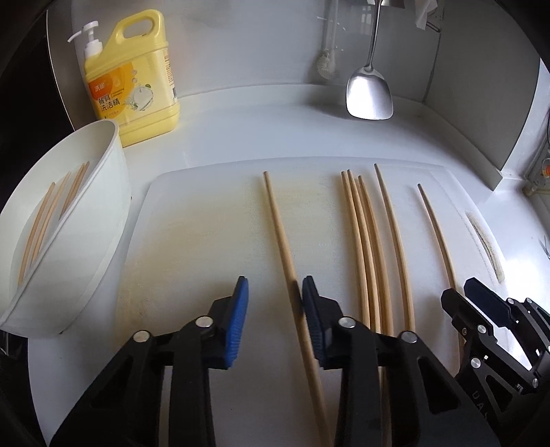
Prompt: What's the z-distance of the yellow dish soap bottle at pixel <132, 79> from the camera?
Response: 18.8 cm.

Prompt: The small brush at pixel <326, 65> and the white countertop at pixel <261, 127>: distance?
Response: 18.2 cm.

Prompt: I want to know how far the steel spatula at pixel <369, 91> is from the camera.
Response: 27.2 cm.

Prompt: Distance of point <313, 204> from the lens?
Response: 17.3 cm.

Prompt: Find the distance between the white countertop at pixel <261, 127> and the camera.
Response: 28.0 cm.

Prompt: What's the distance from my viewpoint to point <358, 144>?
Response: 25.7 cm.

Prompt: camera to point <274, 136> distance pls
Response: 26.2 cm.

